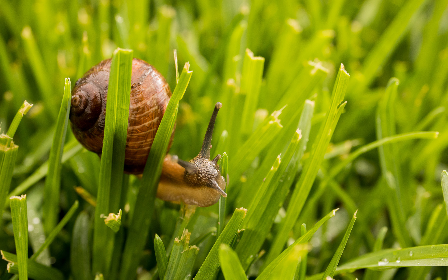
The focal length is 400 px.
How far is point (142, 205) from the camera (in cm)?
8.1
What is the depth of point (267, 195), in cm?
7.7
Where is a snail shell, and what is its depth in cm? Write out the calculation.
Pixel: (139, 110)
Edges: (71, 106), (163, 113)
Apparent size = √((163 − 71)² + (113 − 106)²) = 92 px
Real size ≈ 1.8 cm
Depth = focal length × real size / apparent size = 400 × 1.8 / 92 = 7.8 cm
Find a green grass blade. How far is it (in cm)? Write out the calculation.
Pixel: (112, 156)
Edges: (99, 270), (124, 50)
Apparent size = √((124 − 99)² + (270 − 50)²) = 221 px
Real size ≈ 4.2 cm
Depth = focal length × real size / apparent size = 400 × 4.2 / 221 = 7.6 cm
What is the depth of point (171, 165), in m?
0.088
